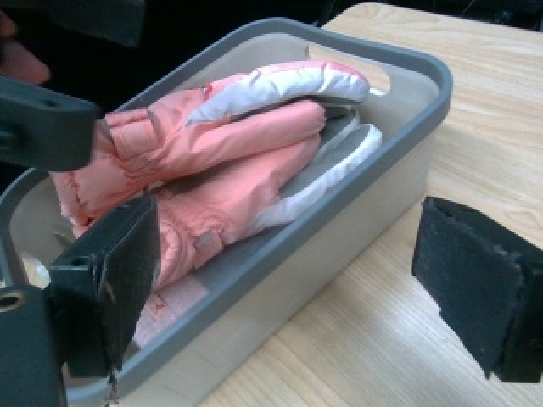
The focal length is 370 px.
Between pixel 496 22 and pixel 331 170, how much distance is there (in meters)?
1.44

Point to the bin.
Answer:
[403,128]

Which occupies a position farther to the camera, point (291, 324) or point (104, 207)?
point (291, 324)

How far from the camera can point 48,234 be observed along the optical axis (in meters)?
0.28

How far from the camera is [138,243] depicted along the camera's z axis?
0.252 ft

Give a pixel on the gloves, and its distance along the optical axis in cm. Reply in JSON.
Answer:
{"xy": [231, 161], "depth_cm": 22.6}

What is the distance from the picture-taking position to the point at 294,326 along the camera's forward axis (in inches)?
9.11

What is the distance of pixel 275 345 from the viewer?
0.744 feet

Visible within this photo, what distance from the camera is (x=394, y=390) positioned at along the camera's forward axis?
19.7 cm

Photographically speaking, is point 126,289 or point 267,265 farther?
point 267,265

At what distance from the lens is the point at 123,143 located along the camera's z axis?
18.2 cm

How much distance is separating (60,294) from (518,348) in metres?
0.09

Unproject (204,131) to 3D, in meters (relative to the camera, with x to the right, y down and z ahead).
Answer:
(-0.037, -0.040, 0.201)

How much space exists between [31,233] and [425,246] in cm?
26.9

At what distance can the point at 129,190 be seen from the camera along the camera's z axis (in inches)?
7.74

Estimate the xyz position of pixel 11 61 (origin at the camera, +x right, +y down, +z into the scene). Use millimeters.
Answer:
(-116, -63, 157)

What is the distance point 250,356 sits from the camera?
22.6cm

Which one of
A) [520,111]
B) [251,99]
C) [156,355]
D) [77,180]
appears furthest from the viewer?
[520,111]

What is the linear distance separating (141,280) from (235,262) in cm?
19.0
